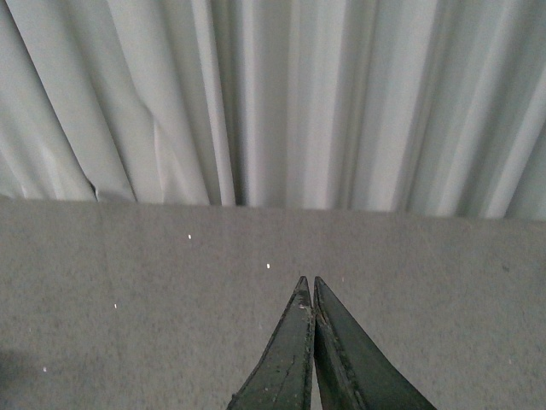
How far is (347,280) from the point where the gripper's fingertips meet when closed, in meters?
0.43

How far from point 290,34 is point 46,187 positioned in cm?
59.4

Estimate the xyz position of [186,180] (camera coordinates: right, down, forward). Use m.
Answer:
(-0.173, -0.057, 0.677)

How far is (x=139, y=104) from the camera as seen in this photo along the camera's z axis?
2.028 feet

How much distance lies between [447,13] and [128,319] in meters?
0.65

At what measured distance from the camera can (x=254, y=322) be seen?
1.448 feet

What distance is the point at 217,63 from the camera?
555 millimetres

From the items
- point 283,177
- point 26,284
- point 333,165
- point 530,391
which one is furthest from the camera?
point 283,177

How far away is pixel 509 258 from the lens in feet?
1.83

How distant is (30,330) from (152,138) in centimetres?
37.4

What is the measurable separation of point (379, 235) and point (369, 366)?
57.4 centimetres

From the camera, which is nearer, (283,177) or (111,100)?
(111,100)

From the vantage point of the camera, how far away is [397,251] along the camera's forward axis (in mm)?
571

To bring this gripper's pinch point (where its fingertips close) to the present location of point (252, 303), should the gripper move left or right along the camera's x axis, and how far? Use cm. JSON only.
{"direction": "left", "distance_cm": 3.7}

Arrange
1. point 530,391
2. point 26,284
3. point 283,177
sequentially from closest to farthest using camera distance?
point 530,391
point 26,284
point 283,177

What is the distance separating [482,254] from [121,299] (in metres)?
0.57

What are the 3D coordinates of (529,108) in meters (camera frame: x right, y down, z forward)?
(0.423, -0.165, 0.555)

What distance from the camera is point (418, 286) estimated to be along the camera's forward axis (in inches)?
19.65

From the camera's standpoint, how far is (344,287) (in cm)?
49.8

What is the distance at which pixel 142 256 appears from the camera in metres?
0.56

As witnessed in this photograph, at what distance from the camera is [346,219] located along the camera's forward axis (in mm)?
659

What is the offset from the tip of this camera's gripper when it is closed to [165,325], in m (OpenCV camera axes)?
(-0.147, 0.127, 0.337)

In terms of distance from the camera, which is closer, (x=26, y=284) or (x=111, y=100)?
(x=26, y=284)

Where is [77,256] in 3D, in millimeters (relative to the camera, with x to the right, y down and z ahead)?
(-323, 78, 555)

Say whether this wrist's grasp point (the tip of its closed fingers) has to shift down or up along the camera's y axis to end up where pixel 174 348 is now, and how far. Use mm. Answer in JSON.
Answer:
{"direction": "down", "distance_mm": 146}

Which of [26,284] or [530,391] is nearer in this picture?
[530,391]

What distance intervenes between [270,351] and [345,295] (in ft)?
1.43
